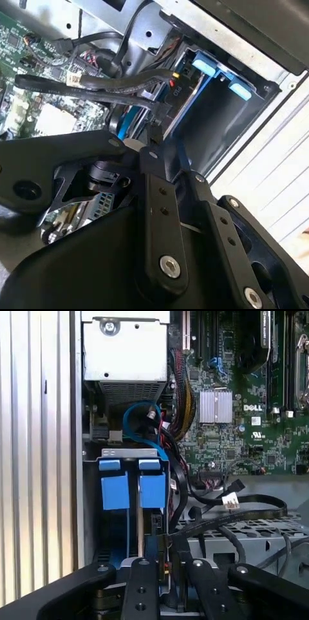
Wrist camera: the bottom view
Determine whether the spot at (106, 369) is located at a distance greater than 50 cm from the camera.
no
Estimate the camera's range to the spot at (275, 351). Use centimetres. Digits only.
33.3
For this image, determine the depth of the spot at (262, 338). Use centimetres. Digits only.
27.4
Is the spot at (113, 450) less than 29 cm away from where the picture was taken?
yes
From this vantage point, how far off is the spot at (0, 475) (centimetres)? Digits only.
33.7
